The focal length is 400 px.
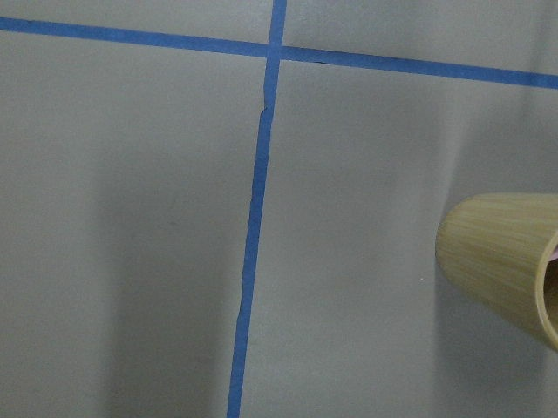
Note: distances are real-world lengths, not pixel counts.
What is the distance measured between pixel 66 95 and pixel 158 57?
0.077m

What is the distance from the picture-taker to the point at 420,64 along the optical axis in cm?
30.4

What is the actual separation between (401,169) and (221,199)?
0.140 metres

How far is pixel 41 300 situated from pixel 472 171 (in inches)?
13.88

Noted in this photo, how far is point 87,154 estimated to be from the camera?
12.33 inches

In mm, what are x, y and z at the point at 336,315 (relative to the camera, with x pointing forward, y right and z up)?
(317, 44, -85)

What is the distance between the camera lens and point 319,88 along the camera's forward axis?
0.307 meters

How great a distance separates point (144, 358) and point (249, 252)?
0.121 m

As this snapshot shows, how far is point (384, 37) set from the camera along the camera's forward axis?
303mm

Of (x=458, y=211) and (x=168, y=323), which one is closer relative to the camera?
(x=458, y=211)

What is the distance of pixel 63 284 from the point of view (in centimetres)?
32.0

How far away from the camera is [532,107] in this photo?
0.304 meters

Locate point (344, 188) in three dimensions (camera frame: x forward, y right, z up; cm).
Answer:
(31.1, 5.0, 1.5)

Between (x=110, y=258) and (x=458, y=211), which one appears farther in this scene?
(x=110, y=258)

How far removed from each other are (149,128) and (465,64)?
9.63 inches

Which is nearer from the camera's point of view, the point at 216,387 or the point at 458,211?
the point at 458,211

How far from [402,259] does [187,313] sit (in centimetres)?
17.4

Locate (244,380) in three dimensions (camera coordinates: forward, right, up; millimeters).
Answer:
(322, -28, -139)

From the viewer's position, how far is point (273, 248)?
315mm

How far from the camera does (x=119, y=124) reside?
31.1cm

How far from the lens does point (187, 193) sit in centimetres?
31.4
